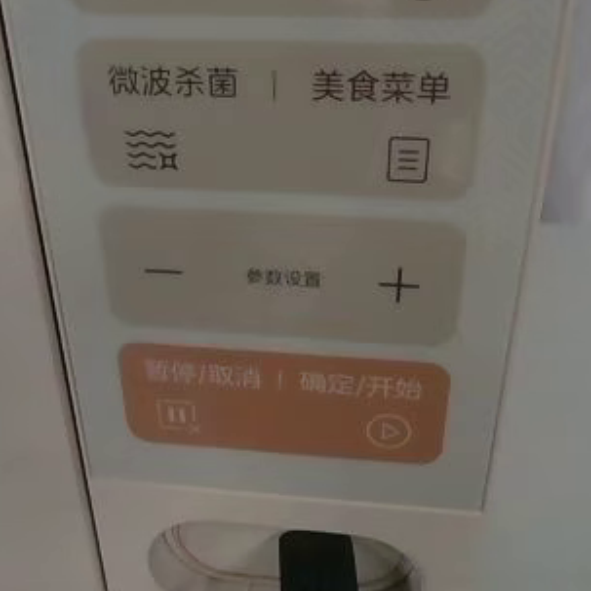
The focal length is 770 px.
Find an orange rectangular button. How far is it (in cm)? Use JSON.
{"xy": [275, 402], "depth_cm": 13.9}
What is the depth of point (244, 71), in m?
0.110
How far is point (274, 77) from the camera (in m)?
0.110
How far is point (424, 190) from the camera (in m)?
0.115
